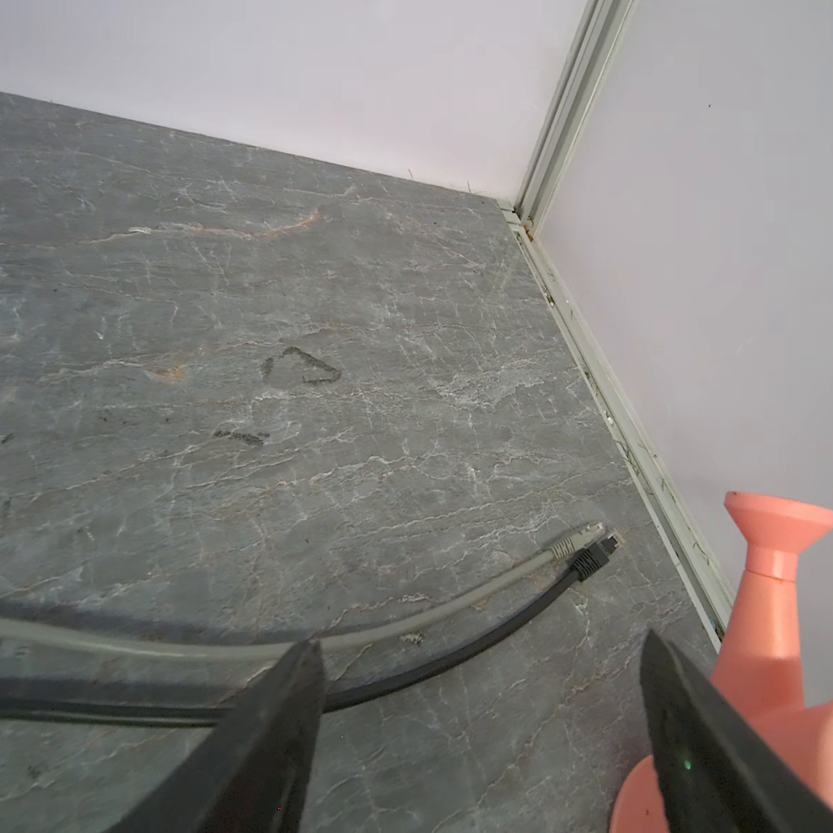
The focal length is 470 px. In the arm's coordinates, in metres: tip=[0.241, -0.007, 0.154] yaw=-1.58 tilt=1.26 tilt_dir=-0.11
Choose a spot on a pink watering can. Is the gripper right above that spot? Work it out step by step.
Pink watering can: pixel (776, 634)
Going straight down, the gripper lands at: (376, 785)
Offset right in the picture: about 0.148 m
Offset up in the picture: about 0.040 m
Picture right, in the arm's axes = (cos(yaw), sin(yaw)) = (cos(-1.58), sin(-1.58)) = (-0.009, -1.000)
Picture up, in the arm's axes = (-sin(yaw), cos(yaw)) = (1.000, -0.009)
Move = offset right * picture right + offset up * picture up = 0.148 * (-0.009, -1.000) + 0.040 * (1.000, -0.009) = (0.039, -0.148) m
New position = tip + move = (0.241, -0.007) + (0.039, -0.148) = (0.280, -0.155) m
Distance to move = sqrt(0.039^2 + (-0.148)^2) = 0.153 m
Lined up (within 0.02 m)? 0.153 >= 0.02, so no
